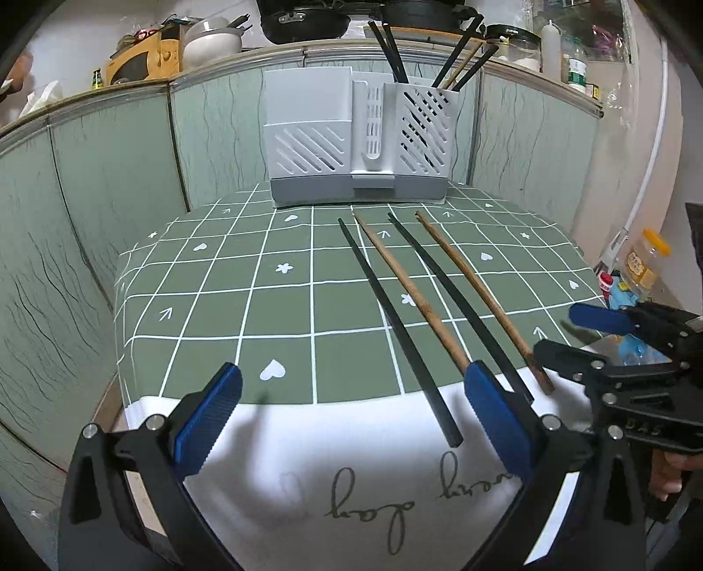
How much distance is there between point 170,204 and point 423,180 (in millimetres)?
788

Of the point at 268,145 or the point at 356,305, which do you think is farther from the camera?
the point at 268,145

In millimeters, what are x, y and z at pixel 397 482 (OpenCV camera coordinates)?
(21, 87, 100)

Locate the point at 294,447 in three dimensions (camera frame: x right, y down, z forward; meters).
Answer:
(-0.028, 0.075, 0.113)

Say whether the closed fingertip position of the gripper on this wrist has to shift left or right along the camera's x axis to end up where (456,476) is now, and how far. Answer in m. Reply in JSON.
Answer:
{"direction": "right", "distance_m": 0.051}

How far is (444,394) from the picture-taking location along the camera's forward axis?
137mm

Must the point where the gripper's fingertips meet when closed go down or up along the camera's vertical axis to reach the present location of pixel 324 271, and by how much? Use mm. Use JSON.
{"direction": "up", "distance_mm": 51}

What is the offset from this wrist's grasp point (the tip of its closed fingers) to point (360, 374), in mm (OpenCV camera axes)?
(5, 13, 19)

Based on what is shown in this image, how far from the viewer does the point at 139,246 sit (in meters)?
0.262

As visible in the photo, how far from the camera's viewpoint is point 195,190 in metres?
0.747

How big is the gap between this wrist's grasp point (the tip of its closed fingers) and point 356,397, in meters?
0.024

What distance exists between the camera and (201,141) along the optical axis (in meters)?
0.638

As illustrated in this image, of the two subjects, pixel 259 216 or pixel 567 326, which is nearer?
pixel 567 326

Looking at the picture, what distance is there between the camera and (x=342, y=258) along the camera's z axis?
237 millimetres

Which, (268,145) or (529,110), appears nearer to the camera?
(268,145)

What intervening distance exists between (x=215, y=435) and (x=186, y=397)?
0.018 meters

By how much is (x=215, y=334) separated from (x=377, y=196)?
25.5 centimetres

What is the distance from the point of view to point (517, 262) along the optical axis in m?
0.241

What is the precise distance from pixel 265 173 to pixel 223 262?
0.586 metres

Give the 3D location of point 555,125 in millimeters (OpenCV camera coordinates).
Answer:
(572, -467, 486)

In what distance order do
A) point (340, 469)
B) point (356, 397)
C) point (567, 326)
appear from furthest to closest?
1. point (567, 326)
2. point (356, 397)
3. point (340, 469)

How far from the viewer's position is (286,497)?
0.091m

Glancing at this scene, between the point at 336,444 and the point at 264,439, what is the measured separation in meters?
0.036

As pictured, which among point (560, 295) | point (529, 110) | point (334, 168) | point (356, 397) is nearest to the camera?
point (356, 397)

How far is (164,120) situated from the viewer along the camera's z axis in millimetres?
556

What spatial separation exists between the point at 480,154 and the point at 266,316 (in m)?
0.691

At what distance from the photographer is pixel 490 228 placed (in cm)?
29.8
